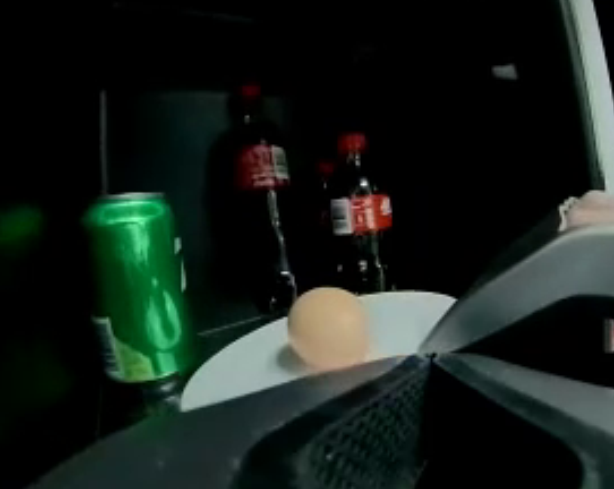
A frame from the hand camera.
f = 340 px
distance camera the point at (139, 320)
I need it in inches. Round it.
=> around 9 in
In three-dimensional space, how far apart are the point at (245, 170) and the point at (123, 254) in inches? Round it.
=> around 6 in
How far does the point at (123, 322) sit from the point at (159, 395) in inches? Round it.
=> around 2 in
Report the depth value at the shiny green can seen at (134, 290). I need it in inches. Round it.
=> around 9 in
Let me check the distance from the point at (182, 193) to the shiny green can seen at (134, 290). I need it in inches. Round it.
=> around 6 in
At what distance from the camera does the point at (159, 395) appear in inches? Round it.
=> around 9 in
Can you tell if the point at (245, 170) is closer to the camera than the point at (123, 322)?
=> no
